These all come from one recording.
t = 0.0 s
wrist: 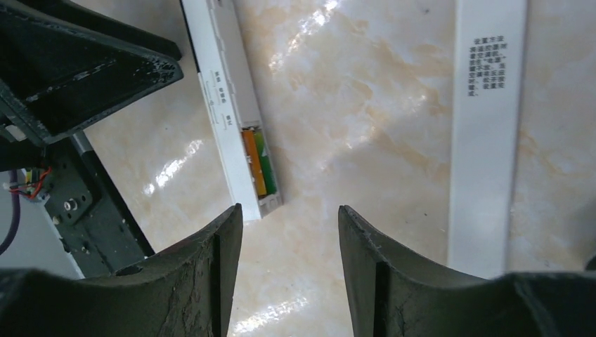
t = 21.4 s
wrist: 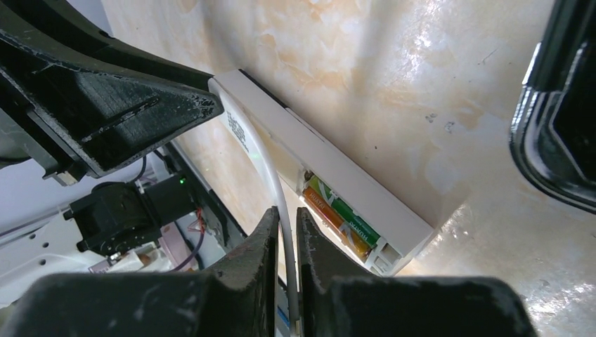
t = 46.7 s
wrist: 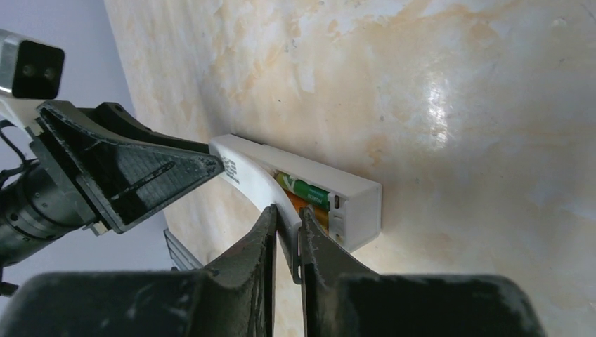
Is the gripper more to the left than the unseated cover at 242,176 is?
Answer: No.
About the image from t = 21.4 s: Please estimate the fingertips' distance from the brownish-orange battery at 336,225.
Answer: Estimated at 23 mm.
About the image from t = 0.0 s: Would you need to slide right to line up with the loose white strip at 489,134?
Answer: Yes.
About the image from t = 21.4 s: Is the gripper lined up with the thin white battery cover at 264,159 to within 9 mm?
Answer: No.
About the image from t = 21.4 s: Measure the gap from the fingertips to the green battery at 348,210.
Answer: roughly 30 mm
